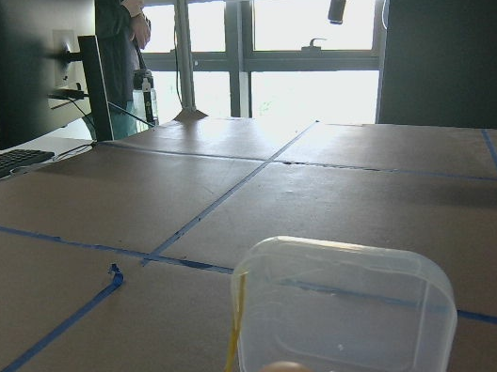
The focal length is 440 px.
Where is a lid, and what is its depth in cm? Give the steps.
Position in the image: (363, 315)
Edges: (244, 307), (449, 350)
Apparent size = sqrt((449 - 244)^2 + (350 - 307)^2) = 209 px
Physical size: about 10.2 cm
Depth = focal length * physical size / apparent size = 440 * 10.2 / 209 = 21.5 cm
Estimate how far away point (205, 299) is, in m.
0.415
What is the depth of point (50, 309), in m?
0.406
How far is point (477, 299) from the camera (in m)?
0.403
